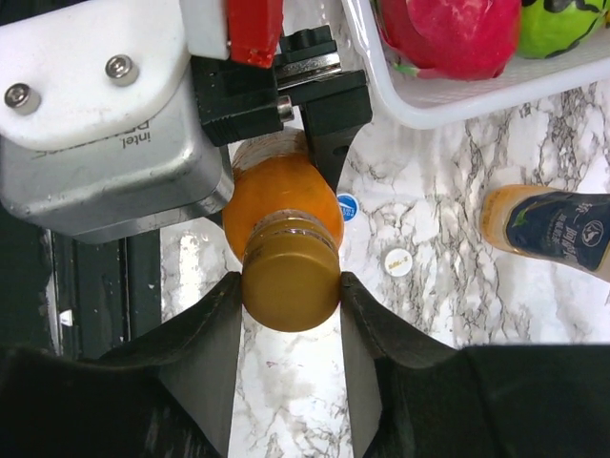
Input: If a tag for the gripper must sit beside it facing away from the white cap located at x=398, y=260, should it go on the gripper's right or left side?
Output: Left
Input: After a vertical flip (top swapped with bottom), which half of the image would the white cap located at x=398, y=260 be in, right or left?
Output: Right
